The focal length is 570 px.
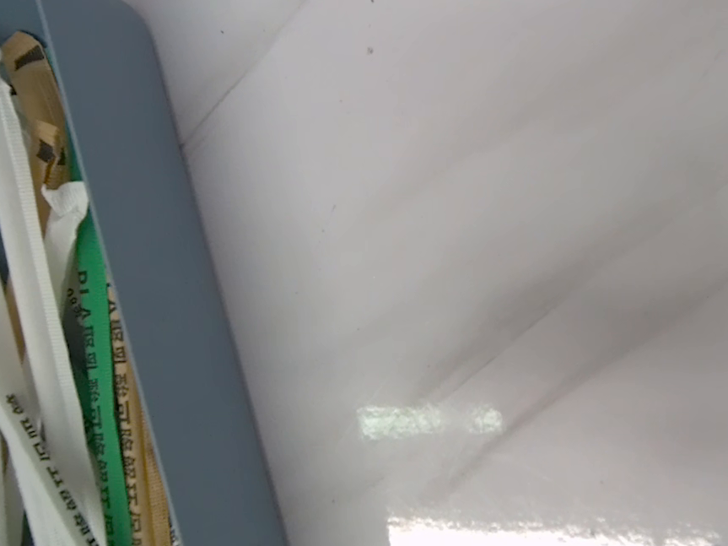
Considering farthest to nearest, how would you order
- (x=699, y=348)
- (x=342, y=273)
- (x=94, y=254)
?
(x=94, y=254) → (x=342, y=273) → (x=699, y=348)

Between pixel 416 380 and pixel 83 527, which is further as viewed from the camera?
pixel 83 527

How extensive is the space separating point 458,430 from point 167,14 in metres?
0.15

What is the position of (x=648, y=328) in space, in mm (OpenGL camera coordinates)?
(70, -13, -128)

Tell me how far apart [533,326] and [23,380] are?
0.15 m

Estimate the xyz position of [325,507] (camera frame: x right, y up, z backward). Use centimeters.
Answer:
(-1.0, -6.6, -17.7)

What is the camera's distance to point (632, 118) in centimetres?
12.8

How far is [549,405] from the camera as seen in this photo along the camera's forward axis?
141mm

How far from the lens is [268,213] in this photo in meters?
0.18

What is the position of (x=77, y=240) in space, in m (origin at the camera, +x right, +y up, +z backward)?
(-0.083, 0.009, -0.194)

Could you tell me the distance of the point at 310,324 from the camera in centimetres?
17.7

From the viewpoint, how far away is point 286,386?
18.2 cm

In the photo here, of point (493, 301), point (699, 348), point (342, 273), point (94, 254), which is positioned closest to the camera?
point (699, 348)

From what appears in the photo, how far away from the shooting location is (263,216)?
7.20 inches

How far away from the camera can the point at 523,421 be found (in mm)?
145

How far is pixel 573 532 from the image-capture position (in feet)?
0.46

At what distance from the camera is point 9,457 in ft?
0.69

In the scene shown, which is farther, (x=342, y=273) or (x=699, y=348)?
(x=342, y=273)

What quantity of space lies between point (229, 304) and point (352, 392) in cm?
4.9

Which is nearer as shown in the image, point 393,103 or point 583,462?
point 583,462

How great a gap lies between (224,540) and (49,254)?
9.4 cm

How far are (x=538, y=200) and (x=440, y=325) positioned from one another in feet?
0.14

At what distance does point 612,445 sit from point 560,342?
28mm
